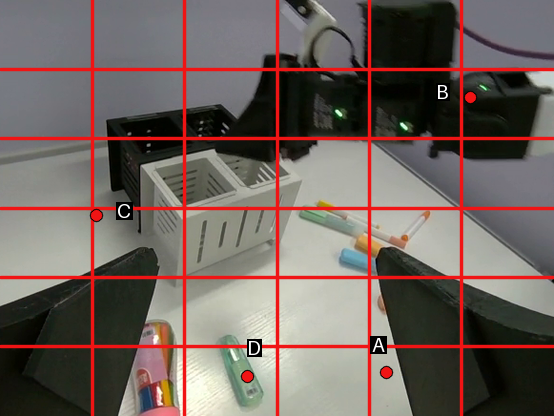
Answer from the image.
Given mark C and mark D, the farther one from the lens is mark C.
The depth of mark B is 296 mm.
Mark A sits 478 mm from the camera.
